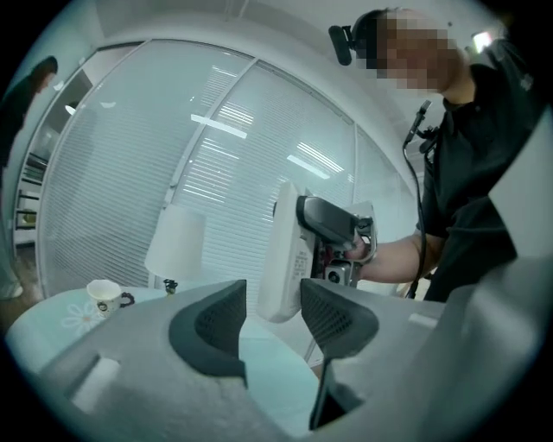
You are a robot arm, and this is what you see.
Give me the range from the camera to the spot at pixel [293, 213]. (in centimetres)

10.5

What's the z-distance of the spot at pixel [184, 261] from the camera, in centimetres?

26.7

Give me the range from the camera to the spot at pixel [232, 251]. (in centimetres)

58.6

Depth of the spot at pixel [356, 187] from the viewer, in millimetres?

952

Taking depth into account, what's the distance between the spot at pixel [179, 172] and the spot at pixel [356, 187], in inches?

46.7

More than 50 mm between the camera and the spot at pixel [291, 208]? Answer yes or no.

yes

